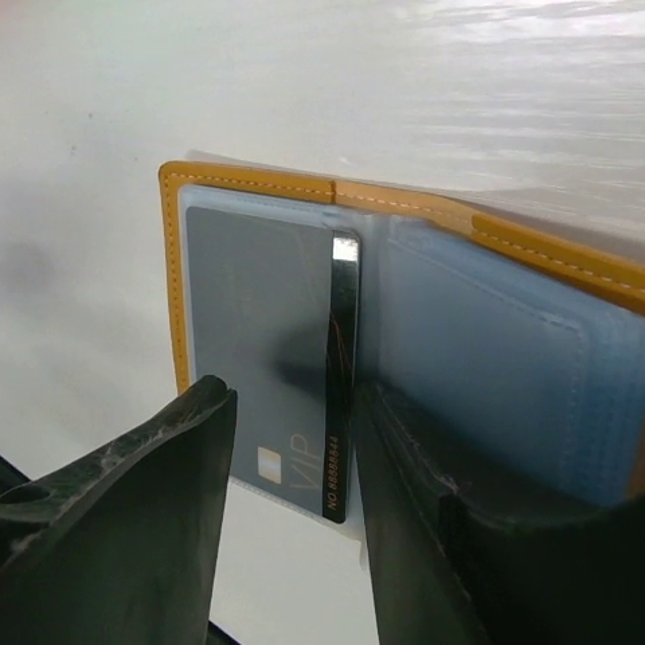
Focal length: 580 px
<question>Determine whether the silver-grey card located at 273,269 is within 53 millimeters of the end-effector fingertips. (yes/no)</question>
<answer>yes</answer>
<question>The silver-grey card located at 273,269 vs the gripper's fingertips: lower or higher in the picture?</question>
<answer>higher</answer>
